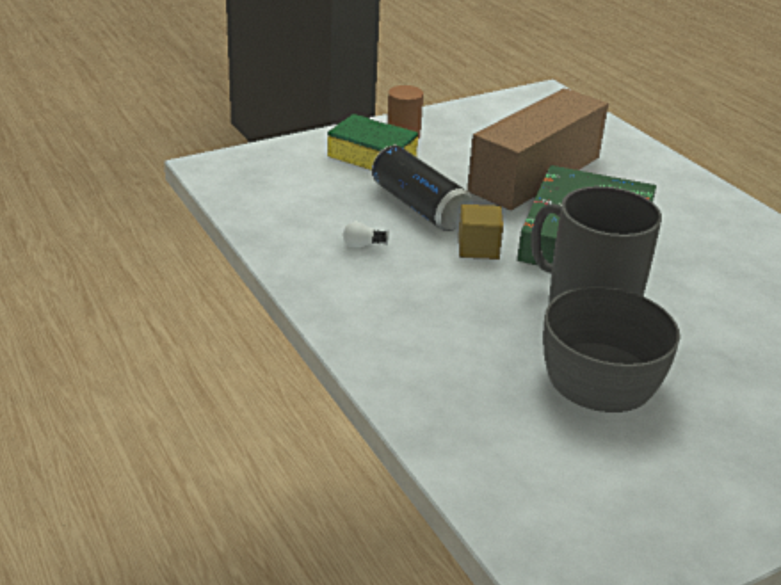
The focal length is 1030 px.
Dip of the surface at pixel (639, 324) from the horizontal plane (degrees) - 82°
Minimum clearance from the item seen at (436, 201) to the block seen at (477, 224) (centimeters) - 1.1 centimetres
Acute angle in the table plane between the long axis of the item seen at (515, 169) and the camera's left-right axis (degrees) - 49°
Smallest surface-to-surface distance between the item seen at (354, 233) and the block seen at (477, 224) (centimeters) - 7.8 centimetres
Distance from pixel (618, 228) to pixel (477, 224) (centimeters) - 14.7 centimetres
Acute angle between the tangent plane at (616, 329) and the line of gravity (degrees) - 14°
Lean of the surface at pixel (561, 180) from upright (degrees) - 90°
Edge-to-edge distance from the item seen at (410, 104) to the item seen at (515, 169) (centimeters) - 13.0 centimetres
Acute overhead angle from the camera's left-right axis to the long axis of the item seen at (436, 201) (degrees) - 54°
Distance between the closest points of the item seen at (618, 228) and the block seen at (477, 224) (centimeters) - 4.6 centimetres
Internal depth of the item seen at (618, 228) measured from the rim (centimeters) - 11.5 centimetres
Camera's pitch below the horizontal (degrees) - 35°
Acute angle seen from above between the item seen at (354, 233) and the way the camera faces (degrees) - 87°
